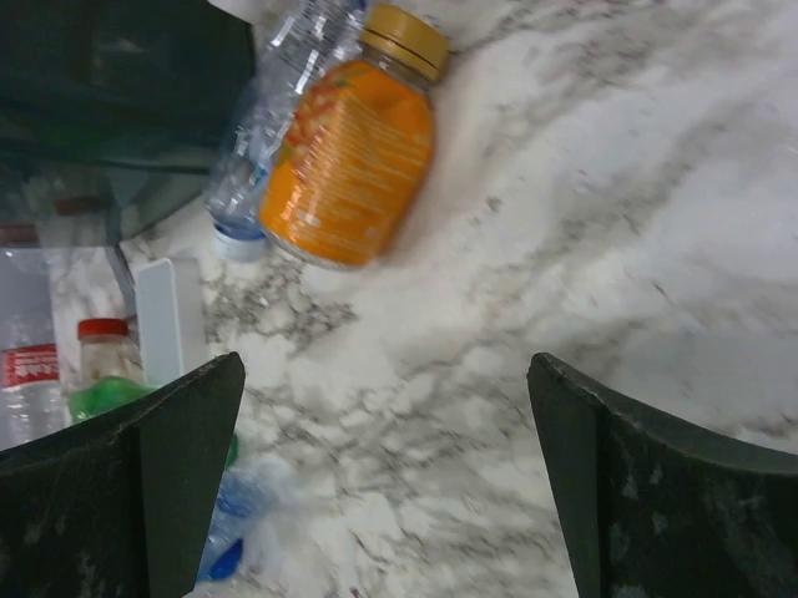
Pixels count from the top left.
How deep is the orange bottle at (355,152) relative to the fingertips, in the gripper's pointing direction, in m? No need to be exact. 0.11 m
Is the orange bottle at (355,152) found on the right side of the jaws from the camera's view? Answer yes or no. no
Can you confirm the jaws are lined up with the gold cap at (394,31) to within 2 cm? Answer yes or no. no
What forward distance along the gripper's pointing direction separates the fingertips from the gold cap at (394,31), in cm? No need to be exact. 14 cm
